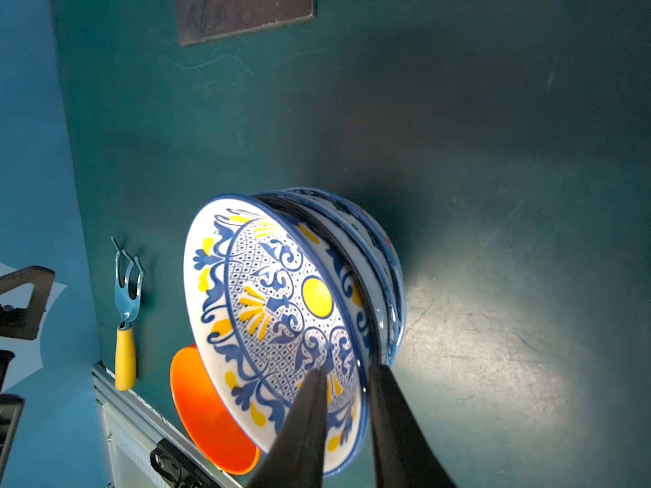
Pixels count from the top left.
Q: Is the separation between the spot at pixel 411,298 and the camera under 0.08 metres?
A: no
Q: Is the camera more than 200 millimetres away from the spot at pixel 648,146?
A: no
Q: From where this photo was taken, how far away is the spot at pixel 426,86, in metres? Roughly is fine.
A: It's about 0.16 metres away.
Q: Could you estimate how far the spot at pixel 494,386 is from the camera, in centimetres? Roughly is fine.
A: Close to 18 centimetres.
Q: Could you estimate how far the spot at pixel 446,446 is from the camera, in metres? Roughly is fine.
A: Depth: 0.20 metres.
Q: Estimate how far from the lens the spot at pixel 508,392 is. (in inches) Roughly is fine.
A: 7 inches or so.
